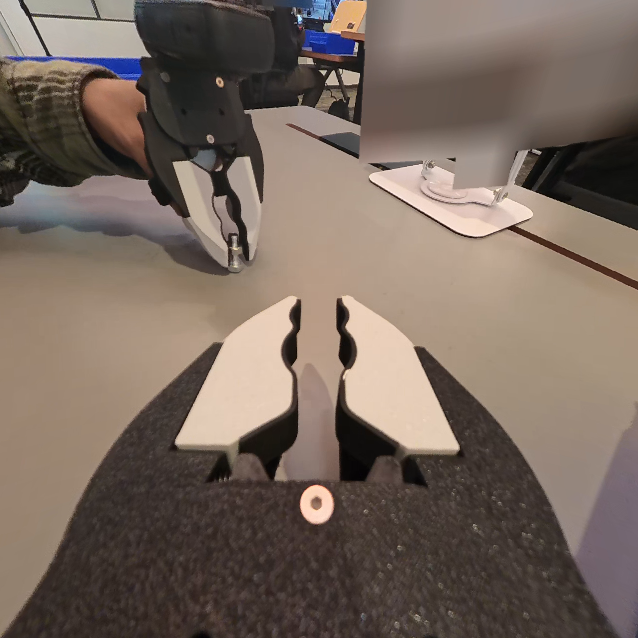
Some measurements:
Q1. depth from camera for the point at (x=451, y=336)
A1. 9.4 in

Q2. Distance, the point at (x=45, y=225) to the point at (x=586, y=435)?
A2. 21.7 in

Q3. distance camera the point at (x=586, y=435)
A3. 7.3 in

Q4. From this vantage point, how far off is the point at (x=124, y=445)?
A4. 2.4 in

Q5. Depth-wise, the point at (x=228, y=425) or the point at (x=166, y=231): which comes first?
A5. The point at (x=228, y=425)

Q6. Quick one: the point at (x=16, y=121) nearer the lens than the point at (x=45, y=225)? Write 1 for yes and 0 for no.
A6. 1

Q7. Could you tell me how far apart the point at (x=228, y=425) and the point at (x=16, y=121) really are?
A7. 12.9 in

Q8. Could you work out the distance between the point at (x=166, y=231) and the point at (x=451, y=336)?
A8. 13.1 in

